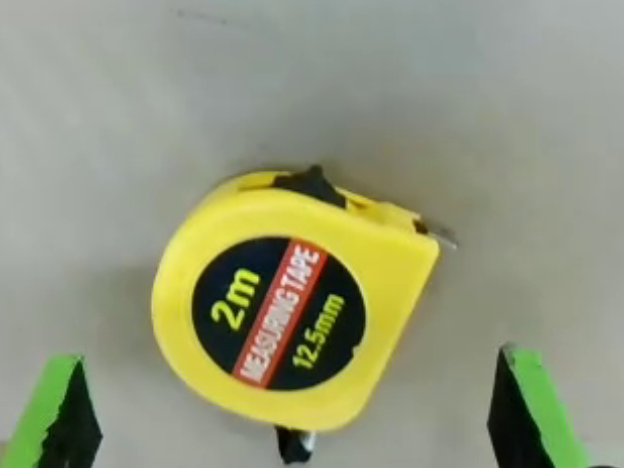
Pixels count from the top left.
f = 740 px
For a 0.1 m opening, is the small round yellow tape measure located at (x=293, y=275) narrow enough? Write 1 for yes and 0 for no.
1
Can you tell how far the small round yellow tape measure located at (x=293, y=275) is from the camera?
I'd say 15.8 cm.
